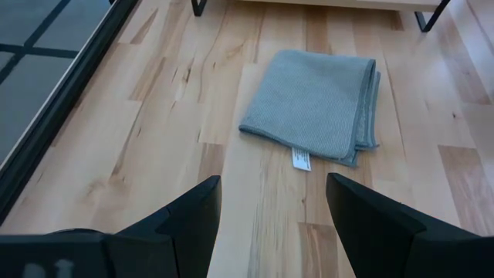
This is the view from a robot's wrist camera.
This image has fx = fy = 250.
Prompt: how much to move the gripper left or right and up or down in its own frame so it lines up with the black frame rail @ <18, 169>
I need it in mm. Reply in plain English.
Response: To line the gripper up with the black frame rail @ <18, 169> in its own frame, it should move 281 mm to the left and 74 mm down.

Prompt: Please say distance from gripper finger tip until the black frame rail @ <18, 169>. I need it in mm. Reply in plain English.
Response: The separation between the fingertips and the black frame rail @ <18, 169> measures 333 mm.

